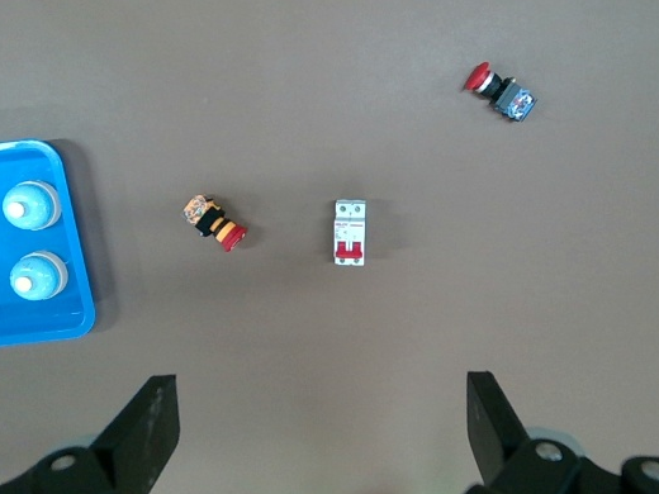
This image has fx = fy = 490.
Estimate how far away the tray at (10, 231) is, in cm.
64.9
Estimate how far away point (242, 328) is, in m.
0.666
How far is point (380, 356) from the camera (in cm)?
66.7
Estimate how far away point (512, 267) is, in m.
0.638
